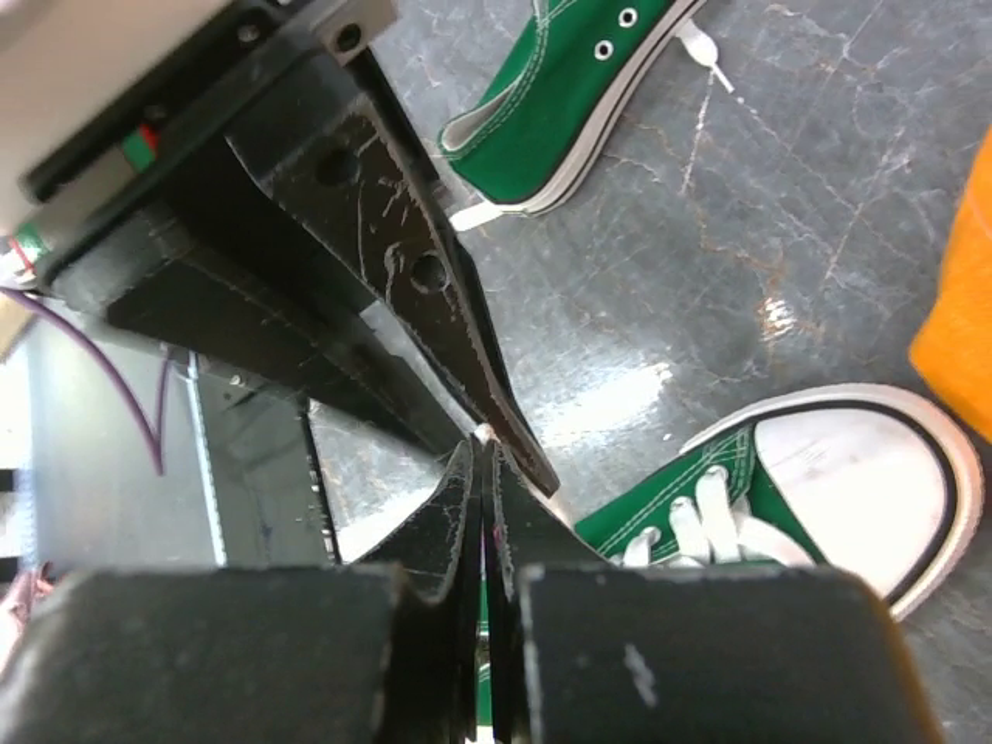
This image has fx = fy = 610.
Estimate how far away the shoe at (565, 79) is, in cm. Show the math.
Physical size: about 6.3 cm
Edges: (516, 44), (617, 116)
Apparent size = sqrt((617 - 516)^2 + (116 - 44)^2) = 124 px
Depth = focal length * physical size / apparent size = 610 * 6.3 / 124 = 31.0 cm
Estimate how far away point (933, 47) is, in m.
0.24
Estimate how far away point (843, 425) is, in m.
0.21
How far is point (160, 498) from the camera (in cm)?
53.3
